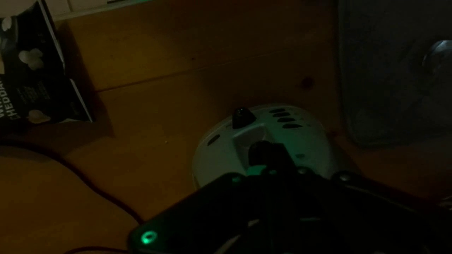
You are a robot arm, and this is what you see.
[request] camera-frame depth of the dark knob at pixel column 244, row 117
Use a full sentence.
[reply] Seen from the camera, the dark knob at pixel column 244, row 117 lies at a depth of 9.6 inches.
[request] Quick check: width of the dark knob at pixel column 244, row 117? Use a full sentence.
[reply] The breadth of the dark knob at pixel column 244, row 117 is about 0.8 inches.
